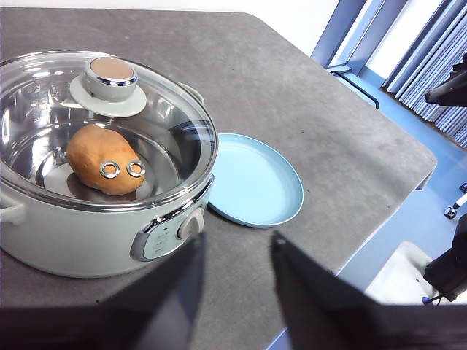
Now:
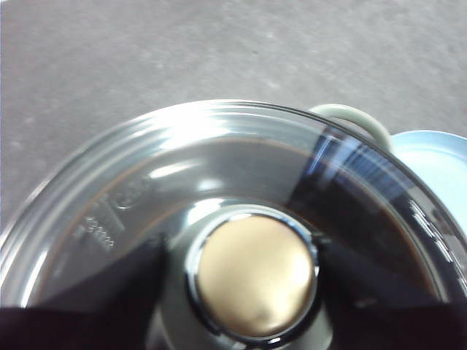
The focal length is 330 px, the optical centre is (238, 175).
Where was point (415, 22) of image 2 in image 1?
[262, 95]
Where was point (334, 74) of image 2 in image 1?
[205, 104]
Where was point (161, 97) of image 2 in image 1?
hidden
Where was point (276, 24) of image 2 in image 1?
[177, 71]
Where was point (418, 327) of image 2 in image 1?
on the gripper
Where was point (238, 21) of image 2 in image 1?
[152, 63]
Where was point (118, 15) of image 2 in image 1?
[70, 36]
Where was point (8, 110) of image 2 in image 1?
out of view
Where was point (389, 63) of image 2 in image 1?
[239, 108]
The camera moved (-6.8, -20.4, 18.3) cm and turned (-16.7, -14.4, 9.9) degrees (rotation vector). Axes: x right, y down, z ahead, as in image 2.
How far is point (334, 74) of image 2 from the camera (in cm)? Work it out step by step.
In image 1: (205, 104)
Lens distortion: small
Without the rotation = (205, 104) rotated by (16.7, 14.4, -9.9) degrees = (267, -7)
Shift in y = -7 - 74 = -81 px
Pixels from centre = -7 - 175 = -182 px
Depth = (focal length × move down - pixels from centre × move ahead) / shift = (330 × (-20.4) - (-182) × 18.3) / (-81) = (-6732 - (-3330.6)) / (-81) = -3401.4 / (-81) = 42.0 cm
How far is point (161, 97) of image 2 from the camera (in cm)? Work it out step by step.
In image 1: hidden, so can't triangulate
Depth ≈ 38.6 cm
